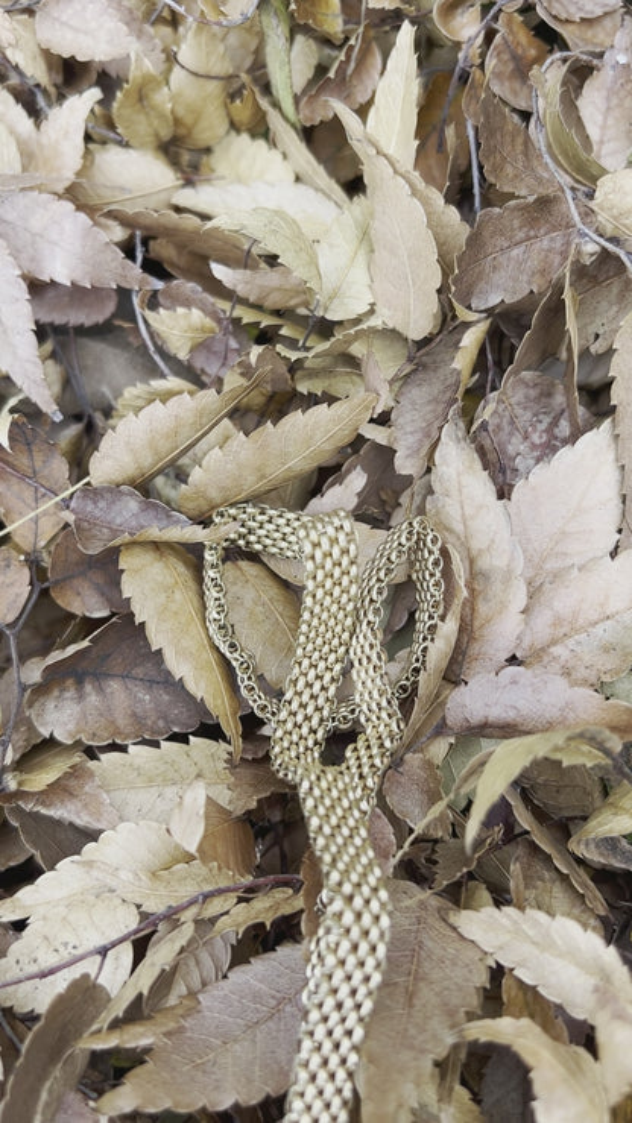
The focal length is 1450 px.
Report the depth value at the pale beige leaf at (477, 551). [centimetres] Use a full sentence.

The pale beige leaf at (477, 551) has a depth from the camera of 31.2cm.

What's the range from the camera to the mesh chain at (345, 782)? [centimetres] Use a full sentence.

The range from the camera to the mesh chain at (345, 782) is 30.6cm.

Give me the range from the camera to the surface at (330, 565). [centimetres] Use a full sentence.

Along the camera's viewing axis, the surface at (330, 565) is 31.5cm out.

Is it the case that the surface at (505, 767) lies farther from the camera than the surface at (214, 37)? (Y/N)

N

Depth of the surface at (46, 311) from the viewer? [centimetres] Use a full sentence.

The photo places the surface at (46, 311) at a depth of 35.7cm.

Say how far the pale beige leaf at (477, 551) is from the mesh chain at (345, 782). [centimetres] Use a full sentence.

Measured point to point, the pale beige leaf at (477, 551) and the mesh chain at (345, 782) are 5.7cm apart.

